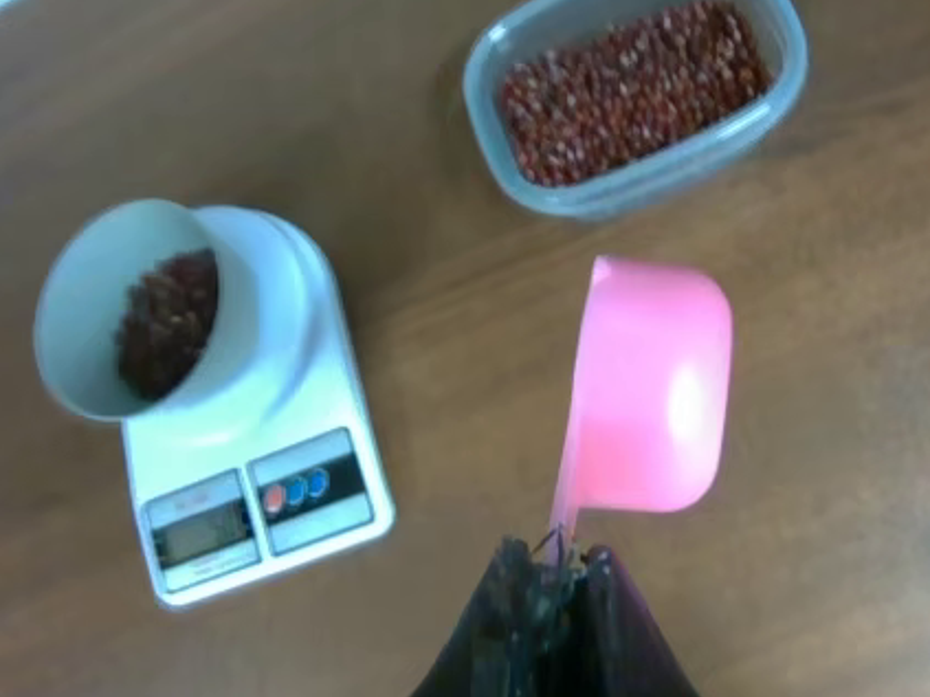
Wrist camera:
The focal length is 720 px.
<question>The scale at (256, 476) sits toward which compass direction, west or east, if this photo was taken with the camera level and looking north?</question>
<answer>west</answer>
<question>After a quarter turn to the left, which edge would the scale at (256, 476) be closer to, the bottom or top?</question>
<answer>bottom</answer>
